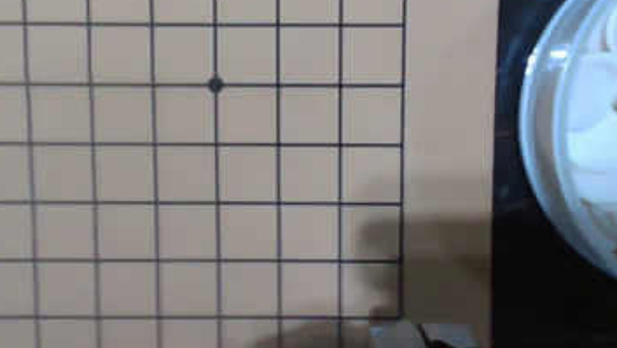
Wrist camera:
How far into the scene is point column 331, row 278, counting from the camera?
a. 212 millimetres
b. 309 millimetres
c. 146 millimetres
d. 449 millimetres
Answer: b
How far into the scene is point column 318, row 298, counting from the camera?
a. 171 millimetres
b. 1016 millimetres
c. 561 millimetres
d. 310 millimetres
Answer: d
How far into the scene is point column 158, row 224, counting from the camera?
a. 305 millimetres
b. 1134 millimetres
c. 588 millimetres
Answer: a
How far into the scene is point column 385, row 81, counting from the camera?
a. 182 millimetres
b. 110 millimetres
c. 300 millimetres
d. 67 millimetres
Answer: c
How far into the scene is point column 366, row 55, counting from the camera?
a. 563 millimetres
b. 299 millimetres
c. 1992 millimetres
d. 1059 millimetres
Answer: b
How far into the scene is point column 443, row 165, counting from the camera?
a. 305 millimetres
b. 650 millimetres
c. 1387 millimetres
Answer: a
